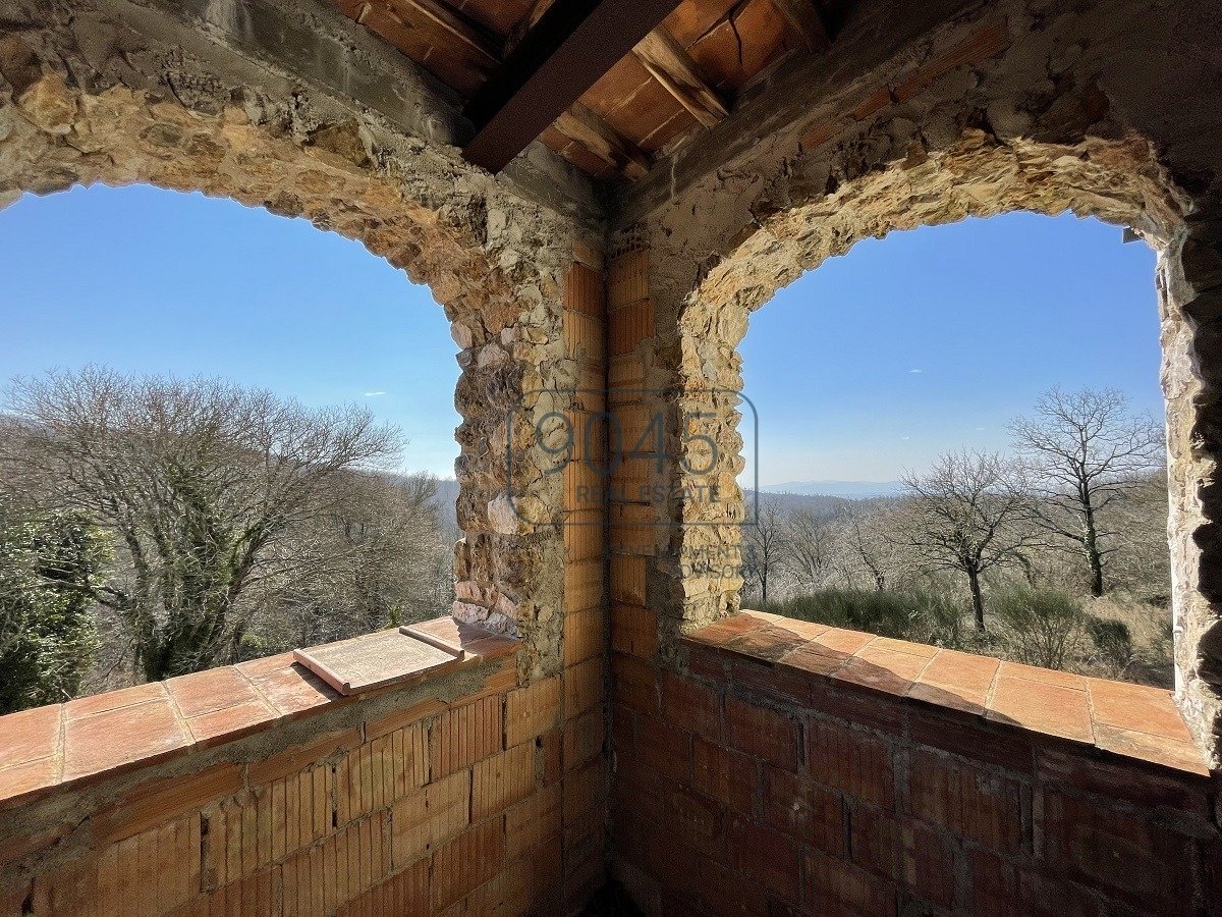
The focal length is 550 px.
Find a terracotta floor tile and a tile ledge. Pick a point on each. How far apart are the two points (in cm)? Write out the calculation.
Terracotta floor tile: at (121, 739), depth ≈ 125.1 cm
Tile ledge: at (955, 702), depth ≈ 138.8 cm
Gap in the image plane ≈ 196.7 cm
Depth gap = 138.8 - 125.1 = 13.7 cm
Straight-line distance = √(gap in the image plane² + depth gap²) = √(196.7² + 13.7²) = 197.2 cm
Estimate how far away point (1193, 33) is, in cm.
113.4
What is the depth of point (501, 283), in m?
1.883
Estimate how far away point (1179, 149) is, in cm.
114.7
